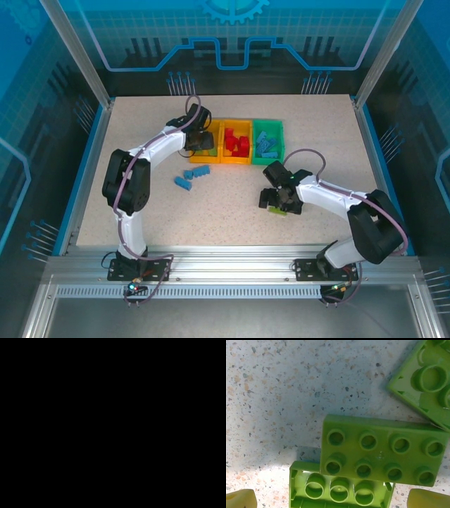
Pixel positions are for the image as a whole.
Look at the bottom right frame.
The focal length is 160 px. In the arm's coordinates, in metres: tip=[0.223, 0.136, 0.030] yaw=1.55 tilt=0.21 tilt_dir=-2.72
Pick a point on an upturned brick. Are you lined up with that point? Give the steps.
Upturned brick: pixel (341, 491)
Going straight down, the gripper lands at: (333, 484)
Gap right in the image ≈ 0.005 m
Gap up in the image ≈ -0.007 m
Image right, in the arm's axes = (cos(yaw), sin(yaw)) = (cos(1.55), sin(1.55)) = (0.021, 1.000)
Image up, in the arm's axes = (-sin(yaw), cos(yaw)) = (-1.000, 0.021)
Move = gap right × image right + gap up × image up = 0.005 × (0.021, 1.000) + (-0.007) × (-1.000, 0.021) = (0.007, 0.005) m
New position = tip + move = (0.223, 0.136) + (0.007, 0.005) = (0.230, 0.141) m
Distance to move = √(0.007² + 0.005²) = 0.009 m
Lined up (within 0.02 m)? 0.009 < 0.02, so yes
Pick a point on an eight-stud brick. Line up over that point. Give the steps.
Eight-stud brick: pixel (382, 449)
Going straight down, the gripper lands at: (333, 484)
Gap right in the image ≈ 0.026 m
Gap up in the image ≈ 0.029 m
Image right, in the arm's axes = (cos(yaw), sin(yaw)) = (cos(1.55), sin(1.55)) = (0.021, 1.000)
Image up, in the arm's axes = (-sin(yaw), cos(yaw)) = (-1.000, 0.021)
Move = gap right × image right + gap up × image up = 0.026 × (0.021, 1.000) + 0.029 × (-1.000, 0.021) = (-0.028, 0.027) m
New position = tip + move = (0.223, 0.136) + (-0.028, 0.027) = (0.195, 0.163) m
Distance to move = √((-0.028)² + 0.027²) = 0.039 m
Lined up already (within 0.02 m)? 0.039 ≥ 0.02, so no
